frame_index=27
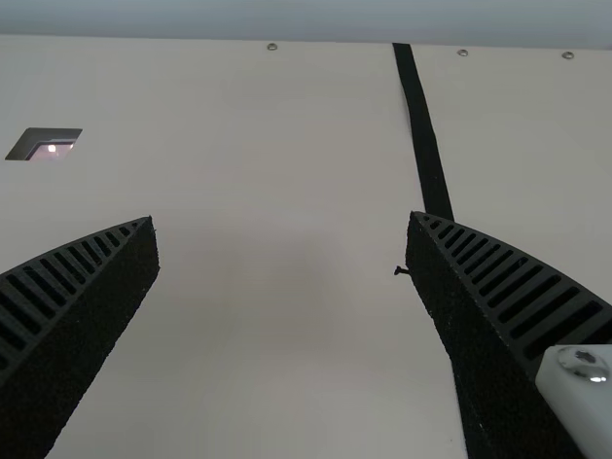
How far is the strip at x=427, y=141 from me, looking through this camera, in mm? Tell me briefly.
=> It's roughly 401 mm from the lens.
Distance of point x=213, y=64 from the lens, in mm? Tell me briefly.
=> About 484 mm.
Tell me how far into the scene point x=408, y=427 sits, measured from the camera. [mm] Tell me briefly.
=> About 241 mm.
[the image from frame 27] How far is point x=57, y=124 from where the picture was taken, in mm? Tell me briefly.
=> Approximately 411 mm.
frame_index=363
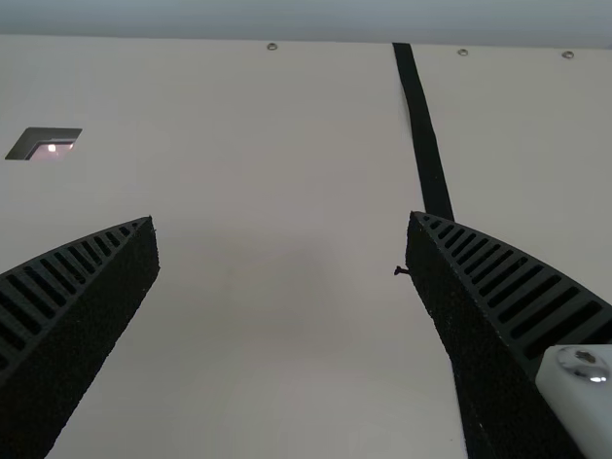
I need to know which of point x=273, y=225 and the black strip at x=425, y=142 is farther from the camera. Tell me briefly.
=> The black strip at x=425, y=142 sits farther back.
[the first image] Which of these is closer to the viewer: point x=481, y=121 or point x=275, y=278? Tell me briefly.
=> point x=275, y=278
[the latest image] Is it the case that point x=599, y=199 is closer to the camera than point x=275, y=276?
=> no
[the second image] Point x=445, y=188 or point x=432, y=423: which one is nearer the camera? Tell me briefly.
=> Point x=432, y=423 is in front.
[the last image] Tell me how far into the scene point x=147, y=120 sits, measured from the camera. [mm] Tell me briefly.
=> Close to 417 mm.
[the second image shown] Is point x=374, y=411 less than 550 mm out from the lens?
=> yes
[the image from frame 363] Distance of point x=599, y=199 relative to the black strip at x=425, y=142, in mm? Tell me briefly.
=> I'd say 169 mm.
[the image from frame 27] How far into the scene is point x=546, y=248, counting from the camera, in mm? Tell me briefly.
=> Roughly 323 mm.
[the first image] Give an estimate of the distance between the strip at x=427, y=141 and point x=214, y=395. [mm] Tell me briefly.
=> That's roughly 314 mm.
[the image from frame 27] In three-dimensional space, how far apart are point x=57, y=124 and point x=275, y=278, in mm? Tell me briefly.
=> It's about 308 mm.
